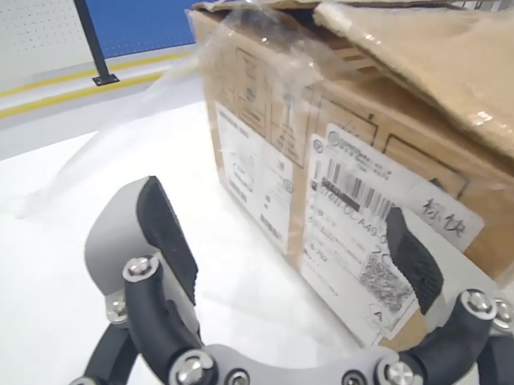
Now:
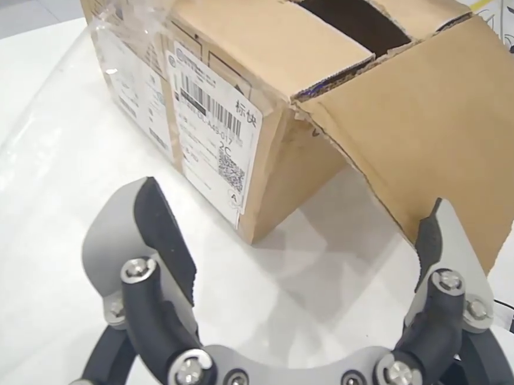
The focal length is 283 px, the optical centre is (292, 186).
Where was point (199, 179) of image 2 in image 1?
[322, 280]
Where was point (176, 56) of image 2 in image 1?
[327, 141]
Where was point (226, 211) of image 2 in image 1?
[357, 326]
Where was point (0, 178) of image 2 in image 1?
hidden
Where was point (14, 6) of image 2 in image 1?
[129, 97]
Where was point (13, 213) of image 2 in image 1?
hidden
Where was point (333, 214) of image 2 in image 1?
hidden
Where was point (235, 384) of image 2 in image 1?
on the gripper
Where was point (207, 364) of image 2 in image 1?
on the gripper
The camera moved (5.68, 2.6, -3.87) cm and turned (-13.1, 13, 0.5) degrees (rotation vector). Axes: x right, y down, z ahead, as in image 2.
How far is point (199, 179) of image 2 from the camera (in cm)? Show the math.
In image 1: (322, 280)
Lens distortion: small
Without the rotation = (322, 280) rotated by (13.1, -13, -0.5) degrees = (258, 212)
Disparity in x = 258 − 199 = 59 px
Pixels from centre = 258 − 292 = -34 px
Depth = (focal length × move right − pixels from centre × move ahead) ÷ disparity = (283 × 5.68 − (-34) × (-3.87)) ÷ 59 = (1607.44 − 131.58) ÷ 59 = 1475.86 ÷ 59 = 25.0 cm
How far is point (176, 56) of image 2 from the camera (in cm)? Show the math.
In image 1: (327, 141)
Lens distortion: small
Without the rotation = (327, 141) rotated by (13.1, -13, -0.5) degrees = (262, 71)
Disparity in x = 262 − 176 = 86 px
Pixels from centre = 262 − 292 = -30 px
Depth = (focal length × move right − pixels from centre × move ahead) ÷ disparity = (283 × 5.68 − (-30) × (-3.87)) ÷ 86 = (1607.44 − 116.1) ÷ 86 = 1491.34 ÷ 86 = 17.3 cm
